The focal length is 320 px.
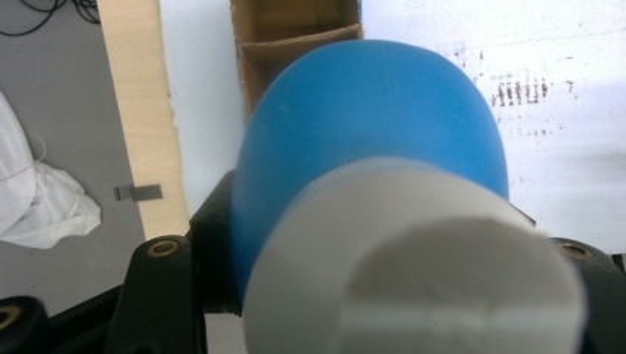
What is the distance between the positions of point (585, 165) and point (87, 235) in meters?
1.41

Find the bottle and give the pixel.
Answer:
(369, 126)

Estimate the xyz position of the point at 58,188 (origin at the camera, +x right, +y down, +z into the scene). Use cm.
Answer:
(-87.9, 4.0, 109.7)

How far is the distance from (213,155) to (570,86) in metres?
0.48

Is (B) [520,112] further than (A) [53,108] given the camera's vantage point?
No

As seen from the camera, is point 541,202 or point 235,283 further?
point 541,202

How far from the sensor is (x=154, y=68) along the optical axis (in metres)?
0.42

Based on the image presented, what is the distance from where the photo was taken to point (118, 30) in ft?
1.37

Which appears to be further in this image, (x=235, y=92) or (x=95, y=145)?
(x=95, y=145)

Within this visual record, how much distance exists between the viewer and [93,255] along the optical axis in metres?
1.17

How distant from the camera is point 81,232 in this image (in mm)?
1138

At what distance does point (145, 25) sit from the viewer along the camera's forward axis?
1.357ft

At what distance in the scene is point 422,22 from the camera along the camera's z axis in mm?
395

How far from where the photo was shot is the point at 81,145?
1.10m

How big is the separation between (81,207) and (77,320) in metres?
1.29

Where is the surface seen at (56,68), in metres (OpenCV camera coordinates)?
(-0.860, -0.364, 1.067)

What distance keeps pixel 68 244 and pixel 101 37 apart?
74.5 cm

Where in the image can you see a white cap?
(412, 258)

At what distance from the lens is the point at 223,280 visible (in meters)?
0.09
